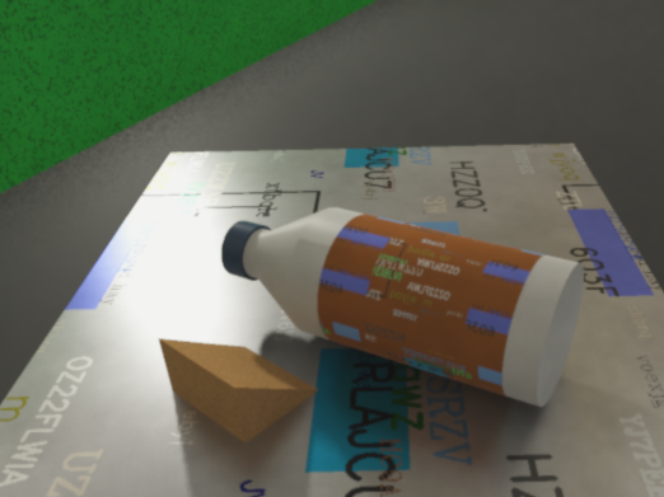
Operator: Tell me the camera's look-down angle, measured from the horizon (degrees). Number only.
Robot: 29
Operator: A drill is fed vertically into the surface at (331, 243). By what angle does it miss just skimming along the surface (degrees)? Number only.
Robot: 60
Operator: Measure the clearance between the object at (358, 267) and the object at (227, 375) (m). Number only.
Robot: 0.02
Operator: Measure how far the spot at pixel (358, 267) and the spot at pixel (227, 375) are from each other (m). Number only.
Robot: 0.07
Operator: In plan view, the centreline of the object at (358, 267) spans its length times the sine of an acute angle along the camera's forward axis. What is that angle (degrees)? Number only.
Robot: 32
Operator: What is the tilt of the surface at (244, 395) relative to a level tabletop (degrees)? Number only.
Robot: 90
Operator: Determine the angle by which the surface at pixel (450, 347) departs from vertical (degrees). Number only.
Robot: 5
